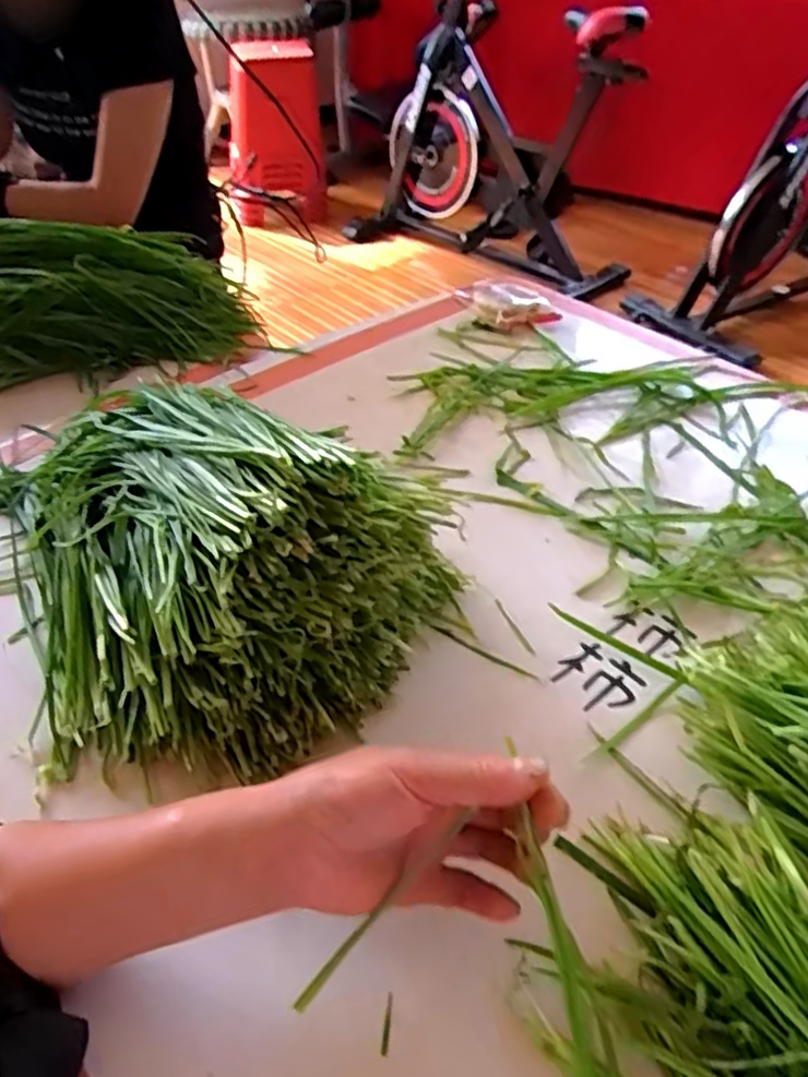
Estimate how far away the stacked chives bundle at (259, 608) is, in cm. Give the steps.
Edges: (13, 583), (466, 583)
Real size ≈ 28.1 cm
Size in the image = 466 - 13 = 453 px
Focal length ≈ 710 px
Depth = focal length × real size / size in the image = 710 × 28.1 / 453 = 44.0 cm
